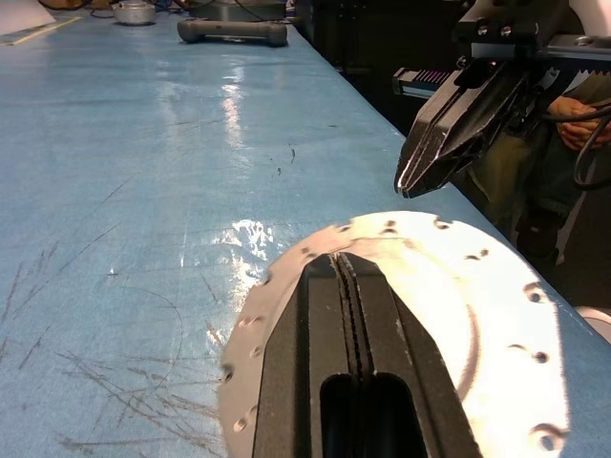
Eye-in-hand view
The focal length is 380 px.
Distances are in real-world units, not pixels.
From the point at (507, 413) to the point at (556, 426) it is one centimetre.
Measured from the camera, the point at (82, 341) is sixteen centimetres away.
The point at (201, 145) has a depth from the camera of thirty-three centimetres.
The range from the camera to the point at (377, 199) is twenty-six centimetres.
Of the point at (556, 426) and the point at (532, 287), the more distant from the viewpoint is the point at (532, 287).
The straight-line distance between the point at (310, 70) and the point at (532, 287) is fifty-two centimetres.
The range from the camera to the point at (507, 413) is nine centimetres.
